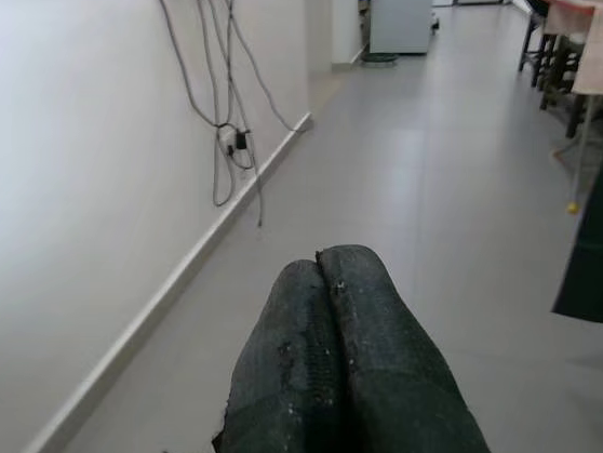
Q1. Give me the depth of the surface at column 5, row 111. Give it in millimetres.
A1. Around 687 mm

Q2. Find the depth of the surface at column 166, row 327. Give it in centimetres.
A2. Around 113.9 cm

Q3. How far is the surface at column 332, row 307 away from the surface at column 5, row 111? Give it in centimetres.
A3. Around 80.1 cm

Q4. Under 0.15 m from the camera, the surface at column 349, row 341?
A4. Yes

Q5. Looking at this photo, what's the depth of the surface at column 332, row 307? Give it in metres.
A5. Around 0.073 m

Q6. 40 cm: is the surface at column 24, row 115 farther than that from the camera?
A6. Yes

